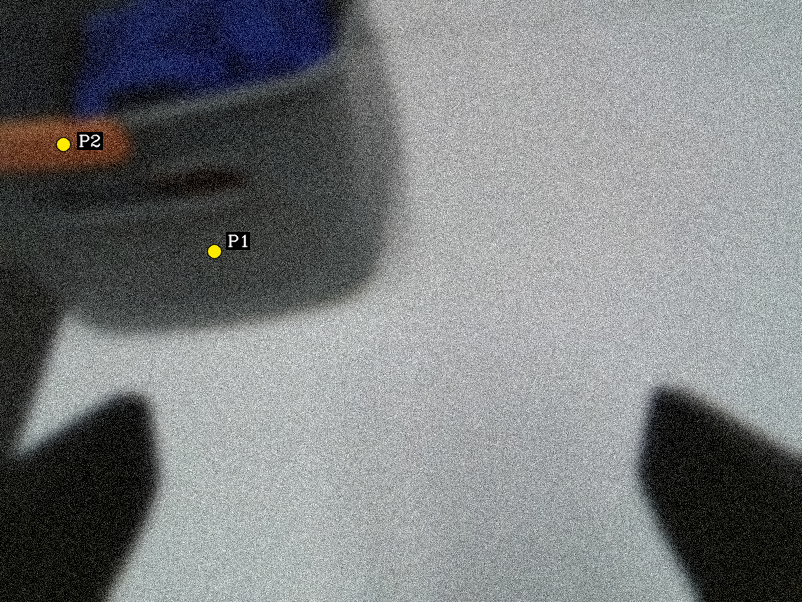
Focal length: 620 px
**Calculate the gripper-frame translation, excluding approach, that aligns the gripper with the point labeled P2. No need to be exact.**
Left: 0.16 meters, up: 0.02 meters.

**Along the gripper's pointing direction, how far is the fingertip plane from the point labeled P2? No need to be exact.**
0.20 meters.

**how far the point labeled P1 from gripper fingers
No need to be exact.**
0.29 meters.

